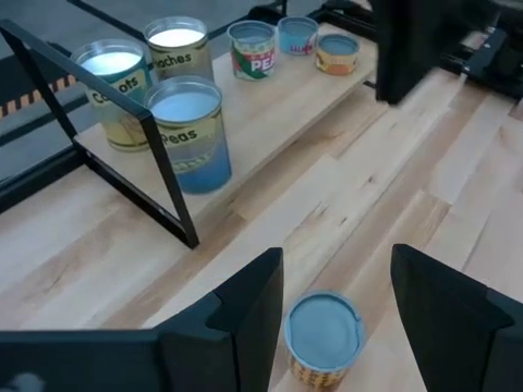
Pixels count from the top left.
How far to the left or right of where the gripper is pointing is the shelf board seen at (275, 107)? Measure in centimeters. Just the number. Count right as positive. -5.1
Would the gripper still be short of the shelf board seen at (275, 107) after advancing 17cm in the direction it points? yes
